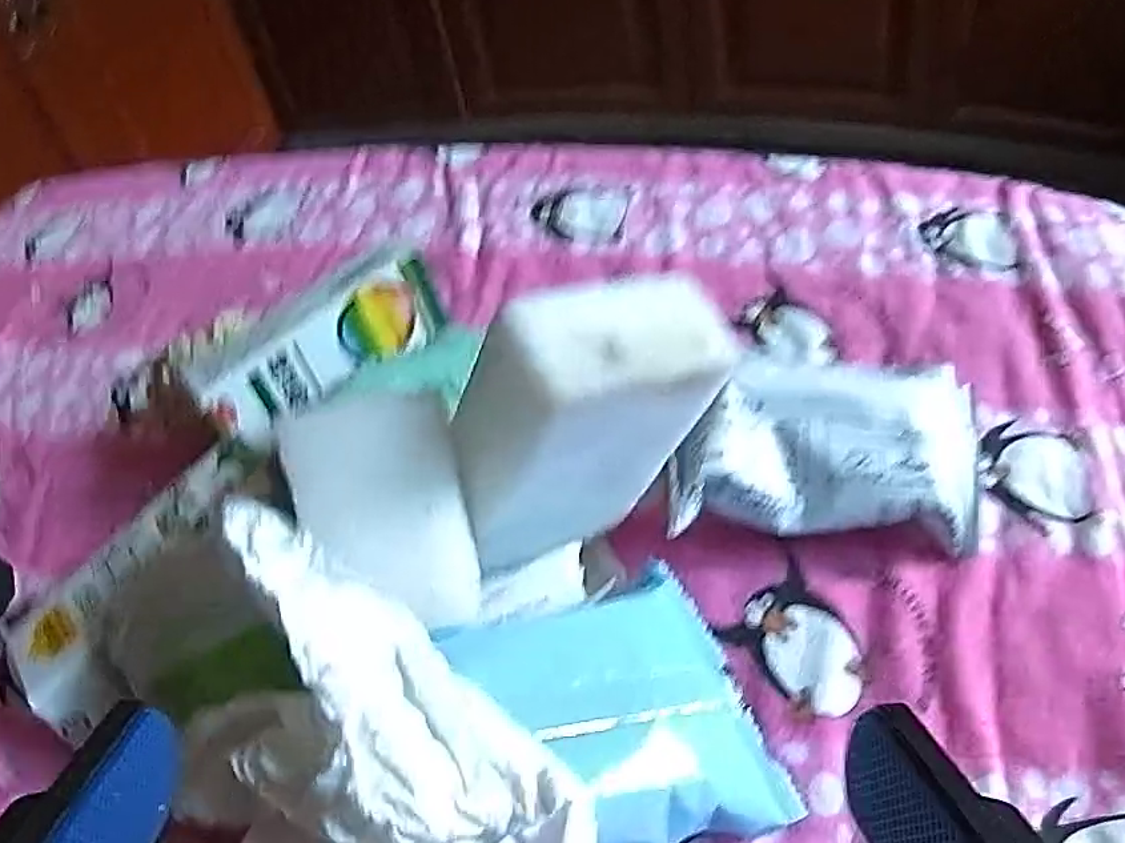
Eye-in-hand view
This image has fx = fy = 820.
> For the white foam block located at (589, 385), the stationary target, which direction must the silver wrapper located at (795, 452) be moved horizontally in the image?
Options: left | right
left
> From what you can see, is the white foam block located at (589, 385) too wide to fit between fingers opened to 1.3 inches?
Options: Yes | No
Yes
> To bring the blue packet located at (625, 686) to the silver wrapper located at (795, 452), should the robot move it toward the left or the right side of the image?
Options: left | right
right
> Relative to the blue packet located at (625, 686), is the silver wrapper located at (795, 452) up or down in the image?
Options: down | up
up
